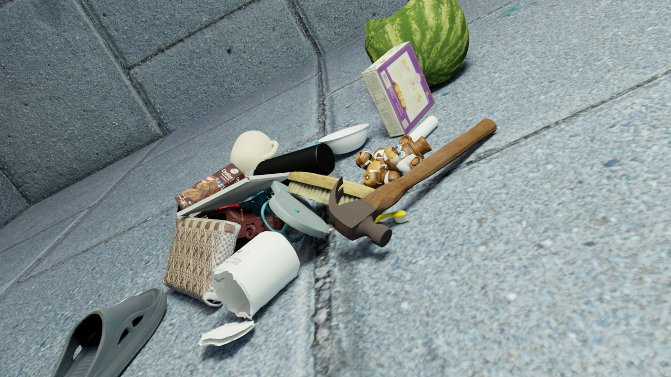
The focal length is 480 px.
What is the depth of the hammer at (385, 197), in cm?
68.3
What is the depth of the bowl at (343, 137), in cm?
100.3
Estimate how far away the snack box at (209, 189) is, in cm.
101.1
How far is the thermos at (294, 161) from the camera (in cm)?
101.6
